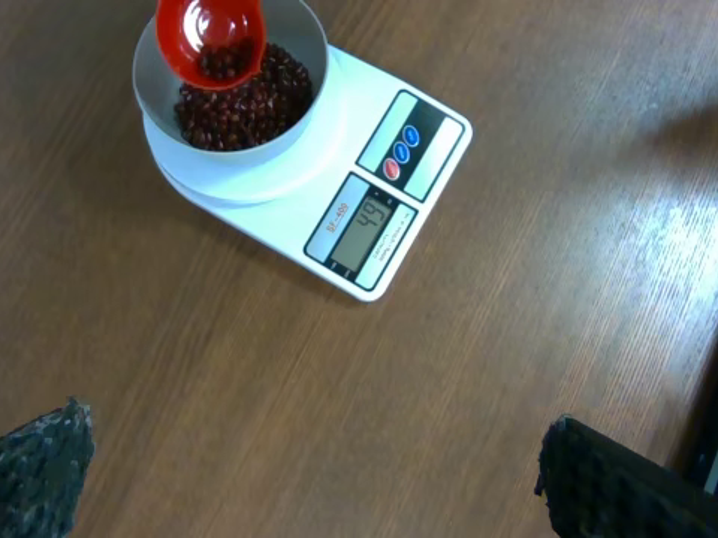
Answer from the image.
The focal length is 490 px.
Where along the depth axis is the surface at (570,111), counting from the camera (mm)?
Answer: 379 mm
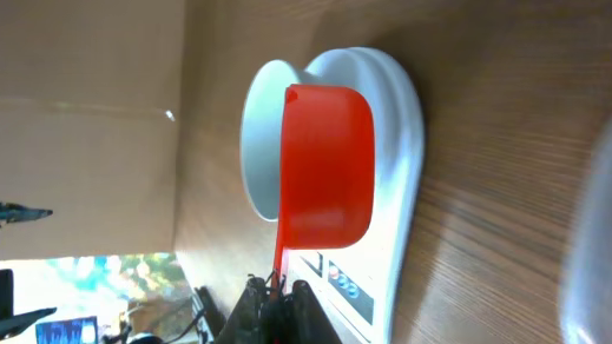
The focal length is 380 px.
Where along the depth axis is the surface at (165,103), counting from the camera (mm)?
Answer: 1016 mm
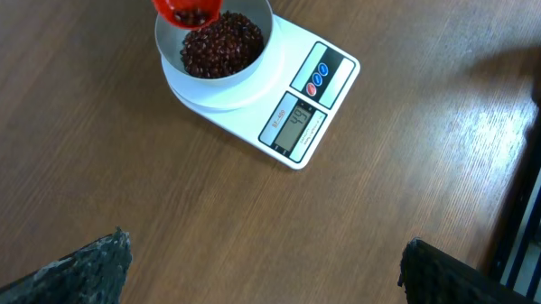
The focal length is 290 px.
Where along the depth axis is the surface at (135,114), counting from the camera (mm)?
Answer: 371 mm
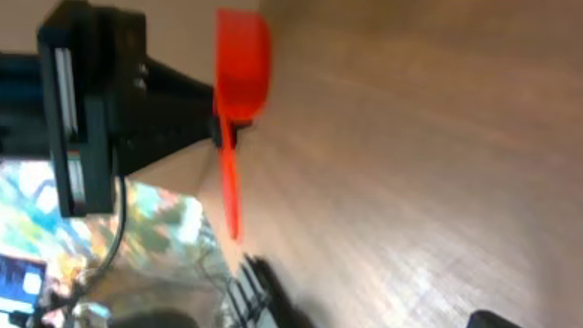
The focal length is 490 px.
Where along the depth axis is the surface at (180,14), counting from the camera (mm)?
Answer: 798 mm
